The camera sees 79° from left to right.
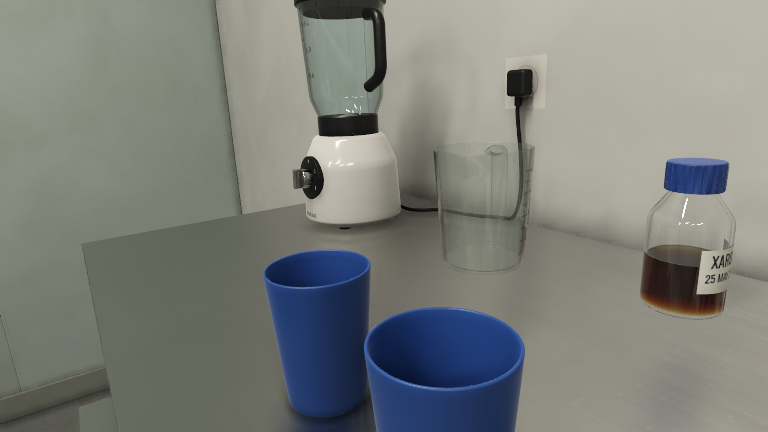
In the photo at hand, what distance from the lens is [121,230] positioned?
1.847 meters

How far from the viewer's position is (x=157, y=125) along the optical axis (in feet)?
6.073

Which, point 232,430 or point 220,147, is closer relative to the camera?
point 232,430

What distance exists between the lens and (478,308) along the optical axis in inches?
18.60

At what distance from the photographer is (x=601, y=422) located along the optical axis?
305 mm

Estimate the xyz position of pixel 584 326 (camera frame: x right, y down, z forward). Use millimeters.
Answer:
(183, 101, 427)

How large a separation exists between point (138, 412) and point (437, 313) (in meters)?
0.239

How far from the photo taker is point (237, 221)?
2.817 feet

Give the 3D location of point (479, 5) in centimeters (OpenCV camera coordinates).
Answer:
(15.8, -34.8, 77.5)

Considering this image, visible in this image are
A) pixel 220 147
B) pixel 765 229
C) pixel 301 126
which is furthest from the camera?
pixel 220 147

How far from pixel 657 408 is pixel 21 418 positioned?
220.4 cm

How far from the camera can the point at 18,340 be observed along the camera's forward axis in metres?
1.721

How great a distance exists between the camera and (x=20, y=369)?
1.741 meters

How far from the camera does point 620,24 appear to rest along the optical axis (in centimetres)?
59.3

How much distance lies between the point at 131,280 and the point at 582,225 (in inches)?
24.53

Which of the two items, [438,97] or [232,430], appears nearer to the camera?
[232,430]

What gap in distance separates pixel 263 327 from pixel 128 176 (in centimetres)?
165.0

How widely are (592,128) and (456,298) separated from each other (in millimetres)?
334

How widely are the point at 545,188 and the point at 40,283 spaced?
183.9cm

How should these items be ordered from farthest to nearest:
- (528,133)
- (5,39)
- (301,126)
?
(5,39)
(301,126)
(528,133)

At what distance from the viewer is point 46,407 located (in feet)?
5.910

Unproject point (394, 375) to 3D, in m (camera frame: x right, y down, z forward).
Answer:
(0.006, 0.085, 0.249)

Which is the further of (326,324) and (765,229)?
(765,229)
